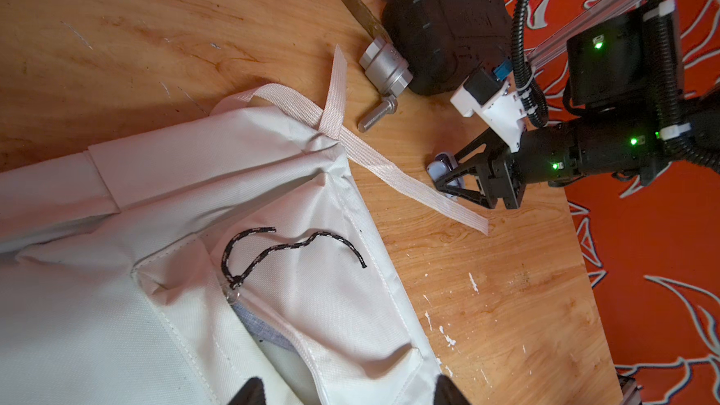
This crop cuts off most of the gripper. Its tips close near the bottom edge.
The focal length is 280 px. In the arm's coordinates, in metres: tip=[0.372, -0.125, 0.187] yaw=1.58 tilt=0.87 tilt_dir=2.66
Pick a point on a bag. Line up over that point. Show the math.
Bag: pixel (120, 302)
Where the gripper would land: (264, 354)
Offset right in the image ≈ -0.084 m
Offset up in the image ≈ 0.032 m
Image right, in the arm's axes = (cos(yaw), sin(yaw)) = (cos(1.58), sin(1.58)) = (-0.009, 1.000)
Image up, in the arm's axes = (-sin(yaw), cos(yaw)) = (-1.000, -0.009)
Move = offset right * image right + offset up * image up = -0.084 * (-0.009, 1.000) + 0.032 * (-1.000, -0.009) = (-0.031, -0.084) m
New position = tip + move = (0.372, -0.125) + (-0.031, -0.084) = (0.341, -0.209) m
Distance to move = sqrt((-0.031)^2 + (-0.084)^2) = 0.090 m
Lined up before the move (within 0.02 m)? 0.090 >= 0.02, so no
